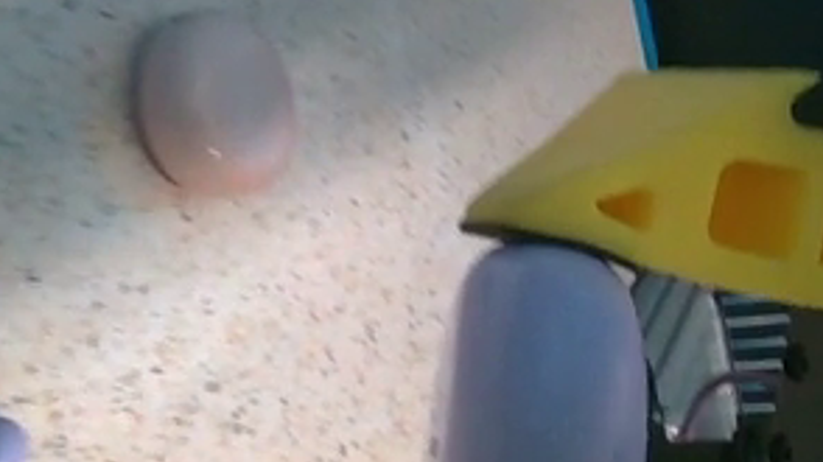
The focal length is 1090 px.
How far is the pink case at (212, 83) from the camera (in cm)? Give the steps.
Physical size ≈ 4.6 cm
Endpoints: (212, 12), (212, 197)
Size in pixels = 197 − 12 = 185 px
Depth = focal length × physical size / size in pixels = 1090 × 4.6 / 185 = 27.1 cm
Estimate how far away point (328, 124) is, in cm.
34.8
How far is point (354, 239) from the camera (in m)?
0.35
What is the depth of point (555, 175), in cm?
12.4
